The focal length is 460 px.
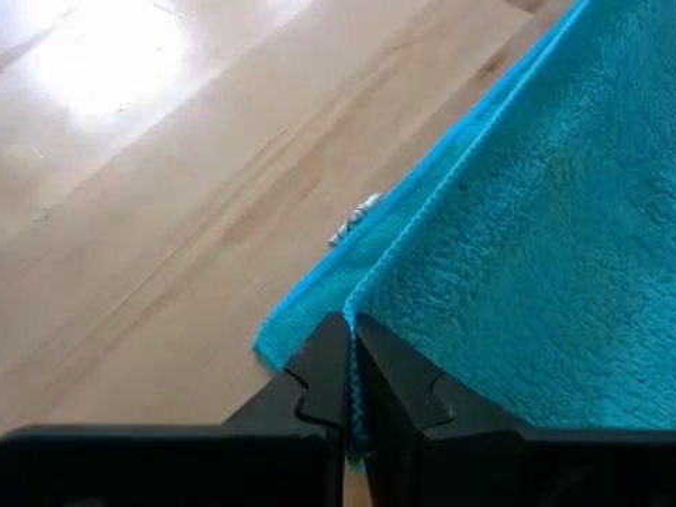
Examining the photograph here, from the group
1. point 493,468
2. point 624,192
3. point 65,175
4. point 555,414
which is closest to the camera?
point 493,468

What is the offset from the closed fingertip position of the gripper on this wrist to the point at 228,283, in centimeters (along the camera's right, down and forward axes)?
(-4.6, -0.9, 6.4)

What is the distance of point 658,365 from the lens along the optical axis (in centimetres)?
14.8

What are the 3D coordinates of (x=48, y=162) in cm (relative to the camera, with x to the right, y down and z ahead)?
(-13.0, -4.1, 19.7)

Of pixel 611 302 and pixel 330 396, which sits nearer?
pixel 330 396

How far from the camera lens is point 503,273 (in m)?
0.150

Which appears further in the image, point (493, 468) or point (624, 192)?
point (624, 192)

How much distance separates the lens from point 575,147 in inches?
6.70

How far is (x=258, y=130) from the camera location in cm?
20.4

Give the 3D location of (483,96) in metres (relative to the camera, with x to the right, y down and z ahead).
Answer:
(0.066, -0.071, 0.211)

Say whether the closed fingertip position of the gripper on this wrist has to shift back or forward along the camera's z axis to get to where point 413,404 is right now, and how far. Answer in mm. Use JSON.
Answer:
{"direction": "back", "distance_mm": 46}

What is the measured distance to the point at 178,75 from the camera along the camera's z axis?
0.717ft

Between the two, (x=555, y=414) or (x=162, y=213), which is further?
(x=162, y=213)

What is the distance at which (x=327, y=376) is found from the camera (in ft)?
0.234

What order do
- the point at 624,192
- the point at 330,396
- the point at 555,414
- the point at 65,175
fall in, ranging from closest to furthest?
1. the point at 330,396
2. the point at 555,414
3. the point at 624,192
4. the point at 65,175

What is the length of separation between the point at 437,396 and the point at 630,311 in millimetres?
121

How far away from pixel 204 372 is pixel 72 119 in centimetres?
14.0

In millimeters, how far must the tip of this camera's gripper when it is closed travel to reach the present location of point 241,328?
70

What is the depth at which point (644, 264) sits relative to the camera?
0.162m

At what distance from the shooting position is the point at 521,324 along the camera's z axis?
0.485ft

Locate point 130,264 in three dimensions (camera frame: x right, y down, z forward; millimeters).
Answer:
(-83, 4, 177)

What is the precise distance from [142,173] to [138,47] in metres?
0.079

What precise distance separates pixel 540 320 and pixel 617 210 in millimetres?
54

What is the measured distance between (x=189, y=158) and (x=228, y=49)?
0.066m

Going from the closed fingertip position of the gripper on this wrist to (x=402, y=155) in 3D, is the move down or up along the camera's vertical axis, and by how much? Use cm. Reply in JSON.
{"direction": "up", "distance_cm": 6.2}

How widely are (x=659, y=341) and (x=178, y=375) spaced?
6.36 inches

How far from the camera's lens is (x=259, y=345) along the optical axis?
0.162m
